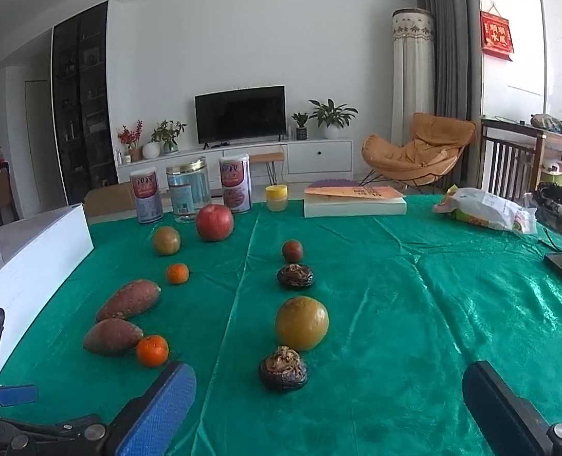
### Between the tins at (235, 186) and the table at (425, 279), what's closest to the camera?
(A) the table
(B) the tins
A

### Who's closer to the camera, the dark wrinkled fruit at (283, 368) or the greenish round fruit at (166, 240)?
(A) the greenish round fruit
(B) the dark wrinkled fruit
B

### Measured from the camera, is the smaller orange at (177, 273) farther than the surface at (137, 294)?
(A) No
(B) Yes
B

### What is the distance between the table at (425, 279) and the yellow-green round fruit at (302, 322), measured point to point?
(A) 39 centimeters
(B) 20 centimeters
B

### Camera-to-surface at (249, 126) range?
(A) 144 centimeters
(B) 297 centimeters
B

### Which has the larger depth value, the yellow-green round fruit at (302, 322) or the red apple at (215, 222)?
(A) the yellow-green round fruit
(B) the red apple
B

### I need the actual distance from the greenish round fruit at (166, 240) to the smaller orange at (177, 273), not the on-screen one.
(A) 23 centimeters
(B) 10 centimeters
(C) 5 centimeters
B

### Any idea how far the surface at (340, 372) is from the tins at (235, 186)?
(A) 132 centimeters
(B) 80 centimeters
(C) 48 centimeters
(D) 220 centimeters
C

